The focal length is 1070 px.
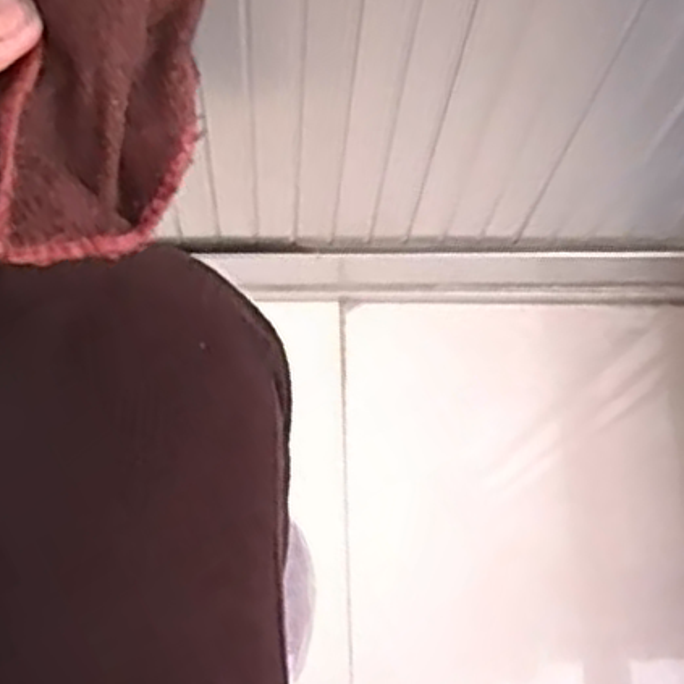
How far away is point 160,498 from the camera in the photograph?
391mm

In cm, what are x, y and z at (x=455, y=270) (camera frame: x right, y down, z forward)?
(9.2, -5.9, 86.7)

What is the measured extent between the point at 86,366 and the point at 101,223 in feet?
0.330

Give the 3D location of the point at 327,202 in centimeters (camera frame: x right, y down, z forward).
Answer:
(-1.1, -10.1, 76.4)

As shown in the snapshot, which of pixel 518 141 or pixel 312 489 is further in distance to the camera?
pixel 312 489

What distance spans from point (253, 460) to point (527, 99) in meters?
0.303

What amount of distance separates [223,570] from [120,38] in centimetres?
21.6

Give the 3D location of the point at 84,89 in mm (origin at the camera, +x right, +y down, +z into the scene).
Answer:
(-68, -67, 276)

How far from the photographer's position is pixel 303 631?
0.797 m

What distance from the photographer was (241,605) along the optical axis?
1.377 ft

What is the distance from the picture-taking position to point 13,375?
39.2 centimetres

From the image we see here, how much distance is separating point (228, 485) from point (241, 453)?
0.013 m

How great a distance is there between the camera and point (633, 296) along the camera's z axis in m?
0.918

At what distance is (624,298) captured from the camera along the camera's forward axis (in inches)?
36.25

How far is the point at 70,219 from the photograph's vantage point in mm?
291

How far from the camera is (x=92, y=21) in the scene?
26.7 centimetres

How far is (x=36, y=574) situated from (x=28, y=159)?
0.167 metres

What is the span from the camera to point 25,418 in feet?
1.278

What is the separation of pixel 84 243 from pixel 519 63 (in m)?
0.352
